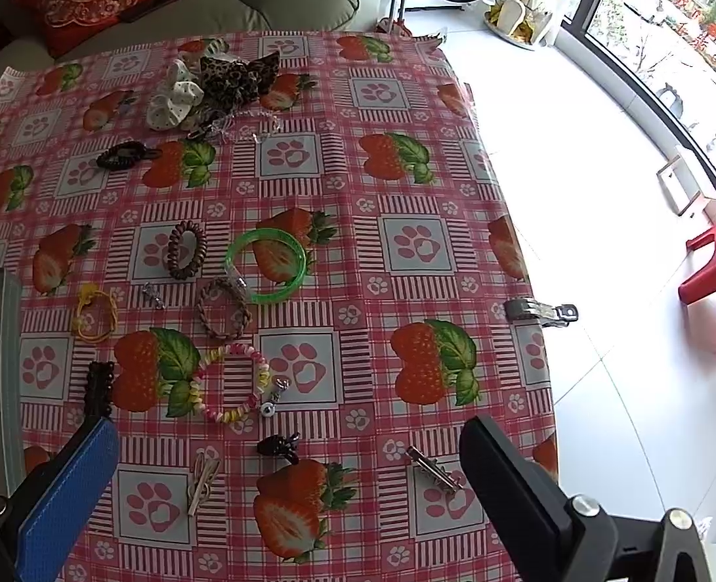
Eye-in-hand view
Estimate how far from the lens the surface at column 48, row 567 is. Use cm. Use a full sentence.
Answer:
The surface at column 48, row 567 is at a depth of 5.2 centimeters.
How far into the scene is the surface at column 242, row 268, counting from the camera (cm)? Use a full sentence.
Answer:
By my estimate, the surface at column 242, row 268 is 37.6 centimeters from the camera.
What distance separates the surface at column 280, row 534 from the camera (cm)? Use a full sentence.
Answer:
The camera depth at the surface at column 280, row 534 is 28.1 centimeters.
